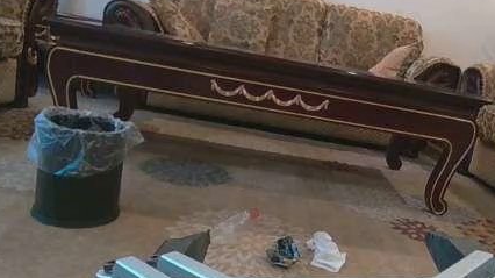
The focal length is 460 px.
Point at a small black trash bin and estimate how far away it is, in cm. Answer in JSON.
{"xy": [78, 149], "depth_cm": 114.8}
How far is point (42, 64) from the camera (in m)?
2.663
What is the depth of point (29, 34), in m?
2.282
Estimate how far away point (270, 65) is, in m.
1.703
